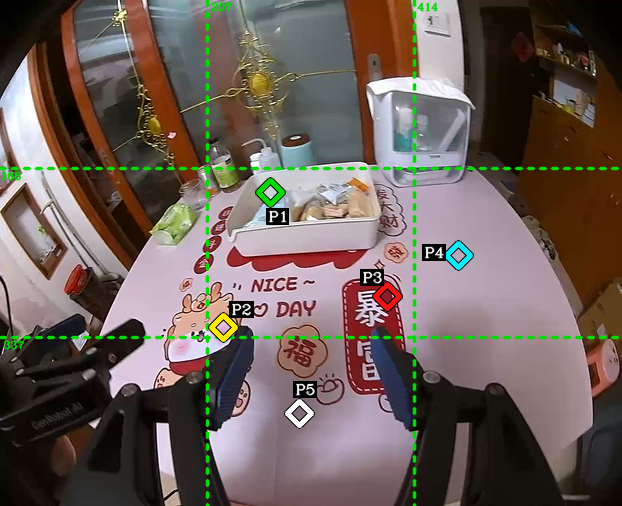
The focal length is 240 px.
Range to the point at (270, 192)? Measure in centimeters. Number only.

63.9

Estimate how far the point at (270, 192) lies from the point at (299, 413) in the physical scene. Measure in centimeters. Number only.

55.3

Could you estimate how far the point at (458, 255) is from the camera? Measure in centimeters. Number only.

42.6

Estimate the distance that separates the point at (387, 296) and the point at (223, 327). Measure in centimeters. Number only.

29.9

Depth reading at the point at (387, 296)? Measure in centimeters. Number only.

39.6

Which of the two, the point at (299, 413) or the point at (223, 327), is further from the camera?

point at (223, 327)

